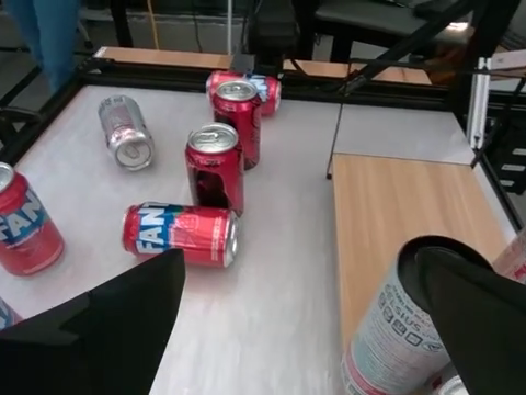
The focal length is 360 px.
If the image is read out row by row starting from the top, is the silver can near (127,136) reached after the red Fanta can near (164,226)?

No.

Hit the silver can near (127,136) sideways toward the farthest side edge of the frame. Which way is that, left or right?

Right.

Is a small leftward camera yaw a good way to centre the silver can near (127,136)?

Yes.

